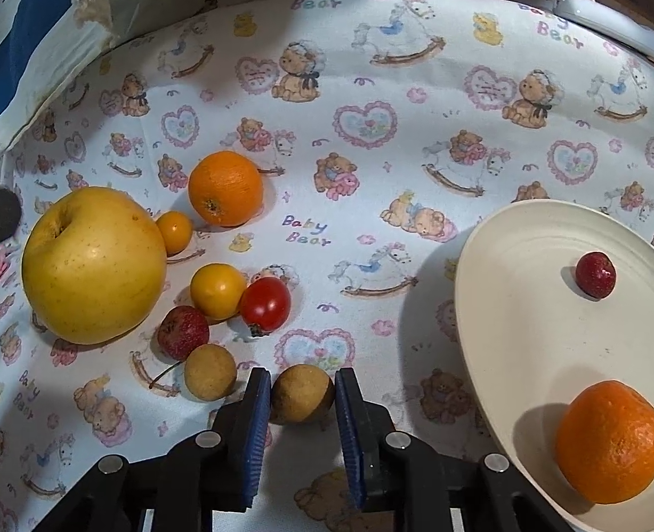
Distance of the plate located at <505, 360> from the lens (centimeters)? 12.4cm
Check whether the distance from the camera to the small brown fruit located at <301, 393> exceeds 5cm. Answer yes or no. yes
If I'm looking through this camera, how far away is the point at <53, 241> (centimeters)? 11.3cm
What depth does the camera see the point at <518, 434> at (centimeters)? 10.1cm
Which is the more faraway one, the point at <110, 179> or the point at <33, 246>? the point at <110, 179>
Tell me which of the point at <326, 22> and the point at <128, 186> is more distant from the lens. the point at <128, 186>
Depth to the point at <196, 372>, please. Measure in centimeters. 12.2cm
